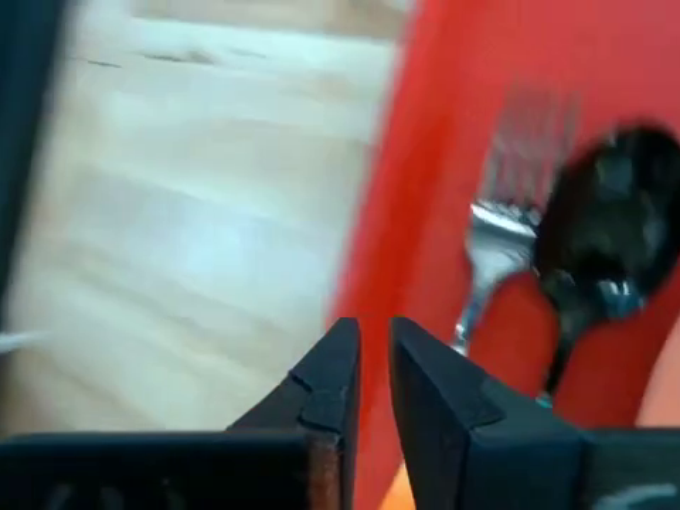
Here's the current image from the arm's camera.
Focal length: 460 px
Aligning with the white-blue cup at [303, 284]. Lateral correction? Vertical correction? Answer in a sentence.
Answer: There isn't a white-blue cup in this view.
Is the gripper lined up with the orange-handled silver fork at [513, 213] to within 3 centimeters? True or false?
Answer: False.
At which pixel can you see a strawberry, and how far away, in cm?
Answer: This photo doesn't show any strawberry.
